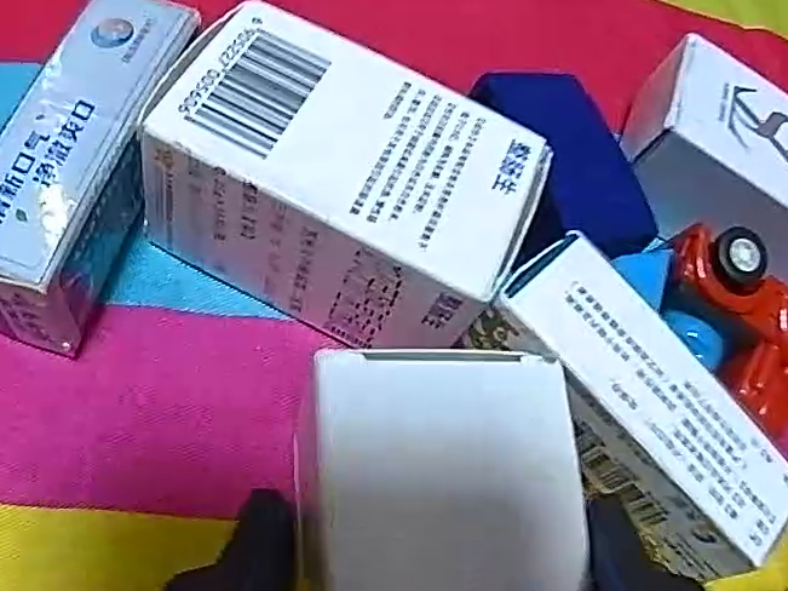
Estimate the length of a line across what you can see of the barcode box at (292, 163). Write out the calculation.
Real span ~ 6.7 cm
Endpoints: (159, 94), (506, 274)
Span in the image = sqrt((506 - 159)**2 + (274 - 94)**2) = 391 px
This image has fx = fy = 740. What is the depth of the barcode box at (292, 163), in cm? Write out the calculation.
Depth = focal length * real span / span in the image = 740 * 6.7 / 391 = 12.7 cm
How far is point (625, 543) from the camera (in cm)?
10.0
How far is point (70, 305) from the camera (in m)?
0.121
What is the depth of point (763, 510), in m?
0.126
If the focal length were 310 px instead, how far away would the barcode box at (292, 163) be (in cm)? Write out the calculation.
Depth = focal length * real span / span in the image = 310 * 6.7 / 391 = 5.3 cm
